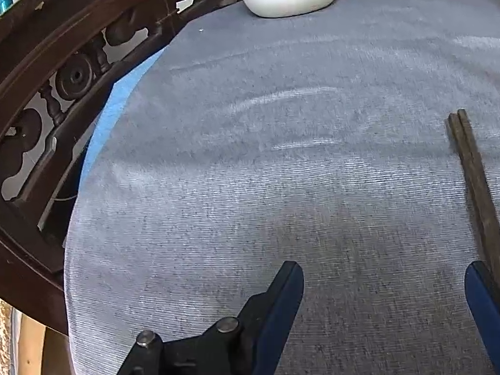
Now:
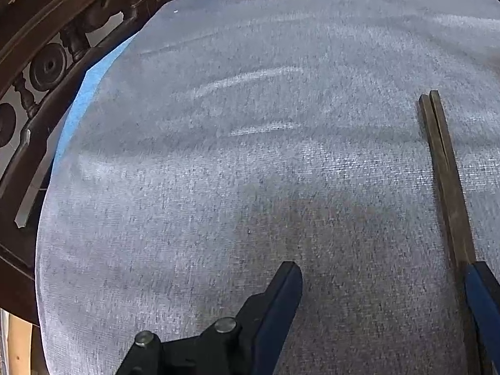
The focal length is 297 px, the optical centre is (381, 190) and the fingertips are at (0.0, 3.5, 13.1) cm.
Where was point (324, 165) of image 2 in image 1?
[367, 178]
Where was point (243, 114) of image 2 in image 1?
[284, 130]
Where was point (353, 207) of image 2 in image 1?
[395, 215]
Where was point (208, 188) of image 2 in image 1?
[254, 198]
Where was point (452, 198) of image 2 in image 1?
[484, 207]
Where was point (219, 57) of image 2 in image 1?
[252, 75]
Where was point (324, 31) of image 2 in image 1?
[353, 52]
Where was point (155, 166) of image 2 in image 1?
[197, 176]
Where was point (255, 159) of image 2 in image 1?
[300, 172]
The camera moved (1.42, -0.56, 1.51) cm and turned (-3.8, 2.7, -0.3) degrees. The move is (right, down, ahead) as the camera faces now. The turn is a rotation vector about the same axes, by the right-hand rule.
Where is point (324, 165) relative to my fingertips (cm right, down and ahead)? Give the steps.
Match in image 1: (367, 178)
Lens distortion: small
Without the rotation = (367, 178) rotated by (3.8, -2.7, 0.3) degrees = (353, 158)
Disparity in x = 353 - 324 = 29 px
Pixels from centre = 353 - 381 = -28 px
Depth = (focal length * move right - pixels from centre * move ahead) / disparity = (297 * 1.42 - (-28) * 1.51) / 29 = (421.74 - (-42.28)) / 29 = 464.02 / 29 = 16.0 cm
Right of the camera = (x - centre x) * depth / focal length = (324 - 381) * 16.0 / 297 = -3.1 cm
Down from the camera = (y - centre y) * depth / focal length = (165 - 190) * 16.0 / 297 = -1.3 cm
Offset = (right, down, depth) - fingertips = (-3.1, -1.3, 16.0) - (0.0, 3.5, 13.1) = (-3.1, -4.8, 2.9) cm
Would closing now pinch that exact spot? no
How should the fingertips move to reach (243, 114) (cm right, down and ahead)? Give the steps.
Match in image 1: (284, 130)
Lens distortion: too large to triangulate
Depth by eye ~ 18.3 cm
Right of the camera ~ -9.4 cm
Down from the camera ~ -5.2 cm
Offset = (right, down, depth) - fingertips = (-9.4, -5.2, 18.3) - (0.0, 3.5, 13.1) = (-9.4, -8.7, 5.2) cm
Would closing now pinch that exact spot? no
